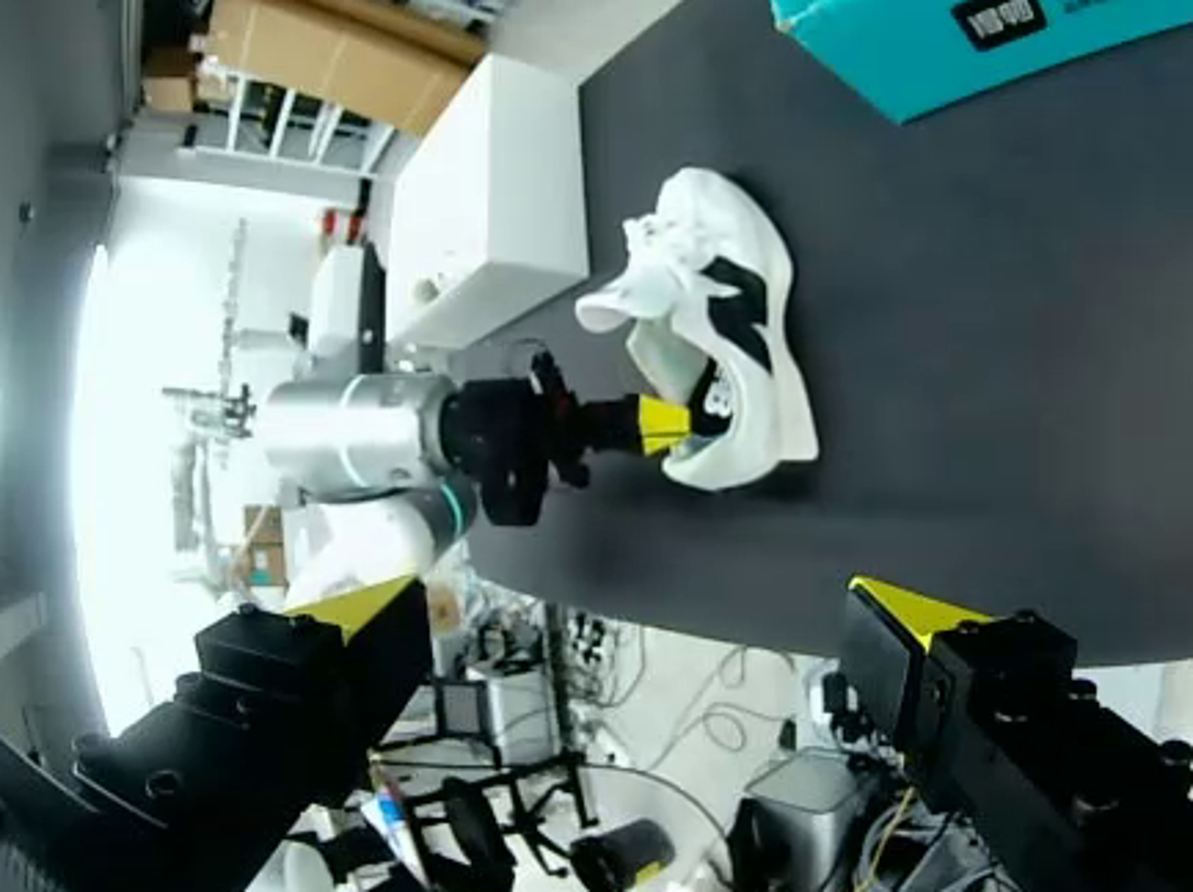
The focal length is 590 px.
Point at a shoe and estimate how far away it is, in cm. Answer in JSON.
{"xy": [706, 282], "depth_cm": 43.9}
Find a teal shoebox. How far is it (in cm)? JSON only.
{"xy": [946, 20], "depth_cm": 27.1}
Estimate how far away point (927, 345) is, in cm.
38.2
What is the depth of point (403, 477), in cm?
44.2
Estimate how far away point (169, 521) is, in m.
1.197
